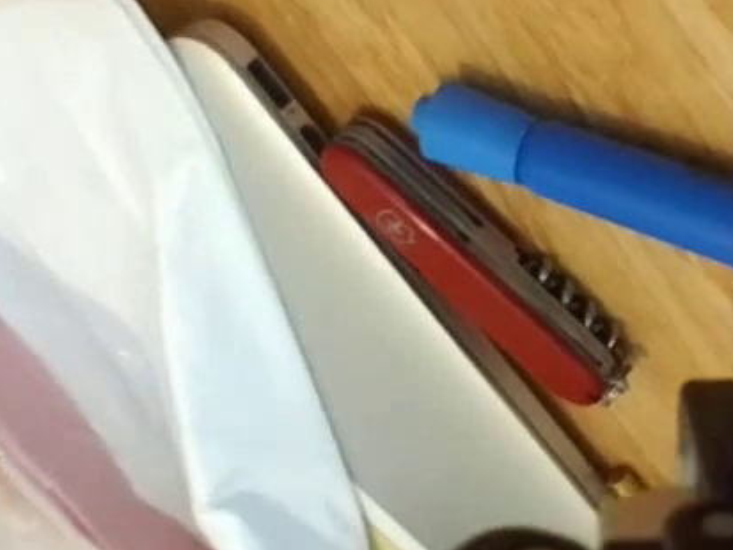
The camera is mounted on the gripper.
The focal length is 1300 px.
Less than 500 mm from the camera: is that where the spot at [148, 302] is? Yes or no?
Yes
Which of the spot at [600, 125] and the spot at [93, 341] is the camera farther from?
The spot at [93, 341]
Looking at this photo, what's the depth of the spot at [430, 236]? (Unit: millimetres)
307 mm
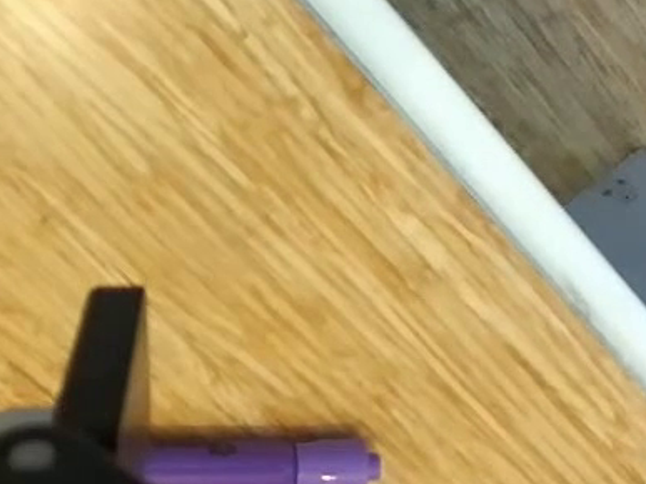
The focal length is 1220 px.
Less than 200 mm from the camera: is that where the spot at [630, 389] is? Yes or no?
No
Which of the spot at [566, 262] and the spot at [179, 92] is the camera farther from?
The spot at [566, 262]
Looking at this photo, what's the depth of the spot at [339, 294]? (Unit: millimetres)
384 mm
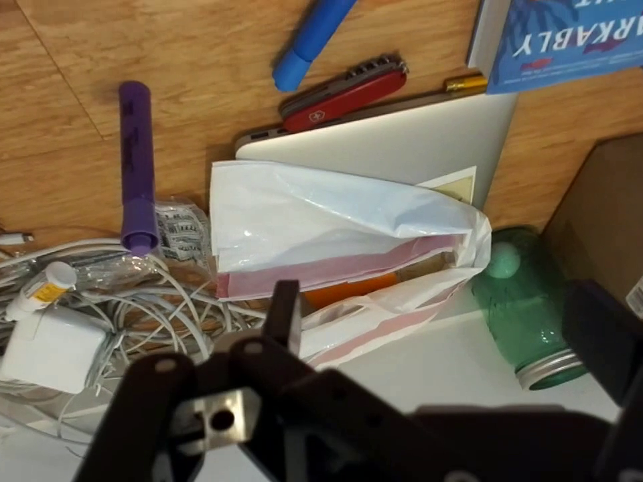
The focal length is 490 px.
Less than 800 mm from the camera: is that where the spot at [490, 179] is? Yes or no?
Yes
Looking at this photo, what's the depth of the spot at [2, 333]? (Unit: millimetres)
472 mm
